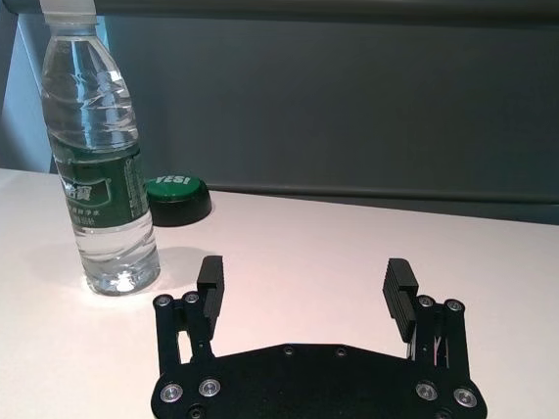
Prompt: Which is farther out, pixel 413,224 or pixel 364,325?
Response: Pixel 413,224.

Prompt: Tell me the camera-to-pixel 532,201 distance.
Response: 88.7 cm.

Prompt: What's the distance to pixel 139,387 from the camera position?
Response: 24.5 cm.

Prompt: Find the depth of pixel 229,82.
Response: 94.5 cm.

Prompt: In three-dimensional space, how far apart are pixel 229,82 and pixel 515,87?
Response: 66.5 cm.

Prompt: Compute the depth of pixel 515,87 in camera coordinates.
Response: 88.4 cm.

